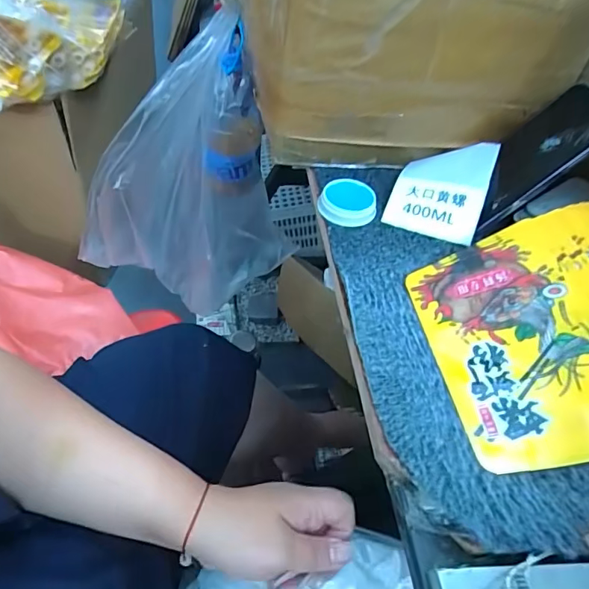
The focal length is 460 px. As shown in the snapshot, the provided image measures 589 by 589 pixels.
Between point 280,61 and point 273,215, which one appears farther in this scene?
point 273,215

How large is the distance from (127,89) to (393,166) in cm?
101.3

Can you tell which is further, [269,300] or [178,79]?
[269,300]

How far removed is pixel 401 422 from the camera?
1.210 ft

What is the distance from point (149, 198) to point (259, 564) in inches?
22.78

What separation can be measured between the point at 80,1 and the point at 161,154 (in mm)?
441

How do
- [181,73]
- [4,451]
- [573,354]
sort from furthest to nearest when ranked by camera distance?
[181,73] > [573,354] > [4,451]

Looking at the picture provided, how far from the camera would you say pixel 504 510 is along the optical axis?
33.4cm

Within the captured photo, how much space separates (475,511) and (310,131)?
38.6cm

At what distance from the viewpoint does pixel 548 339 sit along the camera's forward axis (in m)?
0.40

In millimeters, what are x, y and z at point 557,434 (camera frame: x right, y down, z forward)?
(183, 97, 362)

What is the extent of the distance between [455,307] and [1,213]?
1143mm

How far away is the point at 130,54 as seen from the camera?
1.12m

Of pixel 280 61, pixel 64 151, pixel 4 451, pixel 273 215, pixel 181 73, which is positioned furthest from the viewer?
pixel 273 215

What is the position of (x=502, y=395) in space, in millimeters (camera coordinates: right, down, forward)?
(156, 74, 382)

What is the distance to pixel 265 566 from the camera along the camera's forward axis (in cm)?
34.1

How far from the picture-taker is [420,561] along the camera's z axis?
1.103 ft

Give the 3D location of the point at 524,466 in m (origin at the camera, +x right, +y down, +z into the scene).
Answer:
(0.157, 0.117, 0.355)

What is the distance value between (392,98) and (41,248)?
1.07 meters

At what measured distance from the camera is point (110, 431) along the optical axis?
14.42 inches

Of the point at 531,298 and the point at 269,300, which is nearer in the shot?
the point at 531,298

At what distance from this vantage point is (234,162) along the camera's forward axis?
722mm

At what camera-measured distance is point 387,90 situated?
1.562ft
